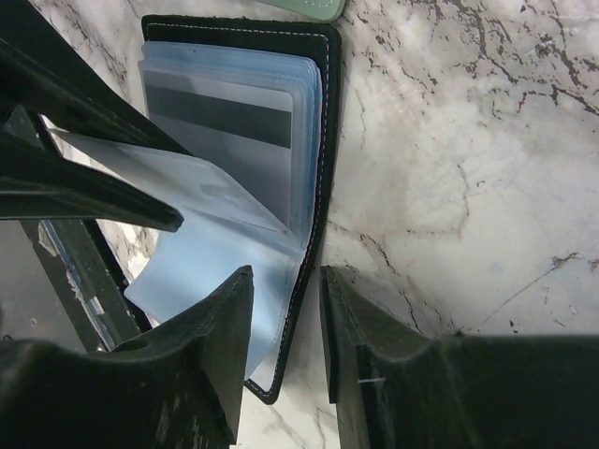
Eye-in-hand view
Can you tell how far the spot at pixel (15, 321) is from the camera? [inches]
~20.0 inches
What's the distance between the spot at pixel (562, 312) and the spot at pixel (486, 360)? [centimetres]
~9.6 centimetres
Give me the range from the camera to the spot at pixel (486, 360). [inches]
~1.3 inches
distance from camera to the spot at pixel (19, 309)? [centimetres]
~47.7 centimetres
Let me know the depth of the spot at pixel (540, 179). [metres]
~0.100 metres
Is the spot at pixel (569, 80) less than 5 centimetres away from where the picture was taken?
nope
